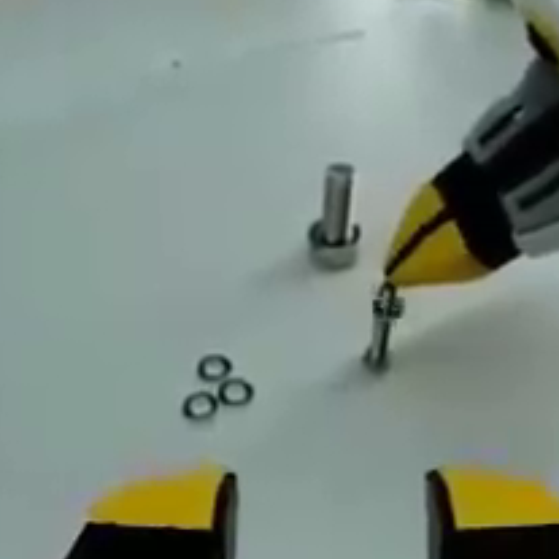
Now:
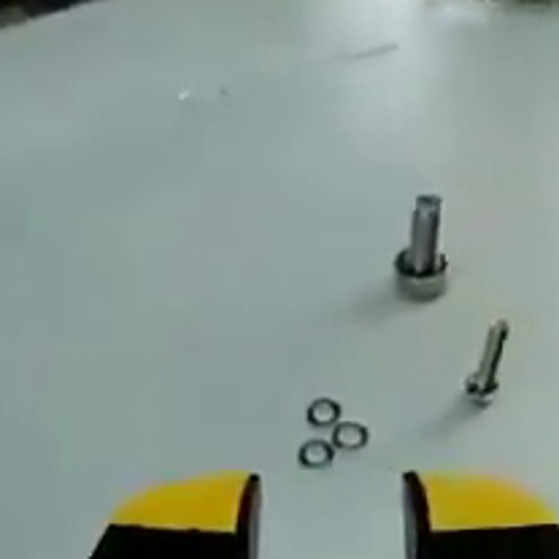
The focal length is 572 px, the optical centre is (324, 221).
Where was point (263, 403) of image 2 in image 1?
[162, 355]
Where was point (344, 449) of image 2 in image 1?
[228, 404]
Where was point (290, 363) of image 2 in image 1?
[194, 319]
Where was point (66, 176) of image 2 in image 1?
[18, 135]
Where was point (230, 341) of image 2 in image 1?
[142, 295]
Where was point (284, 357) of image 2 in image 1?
[190, 314]
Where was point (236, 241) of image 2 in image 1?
[164, 203]
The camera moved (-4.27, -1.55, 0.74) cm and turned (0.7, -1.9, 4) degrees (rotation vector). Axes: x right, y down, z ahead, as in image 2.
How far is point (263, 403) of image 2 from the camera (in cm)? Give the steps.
Match in image 1: (162, 355)
Lens distortion: too large to triangulate
Depth ≈ 30.8 cm
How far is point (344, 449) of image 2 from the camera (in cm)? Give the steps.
Match in image 1: (228, 404)
Lens distortion: too large to triangulate
Depth ≈ 28.3 cm
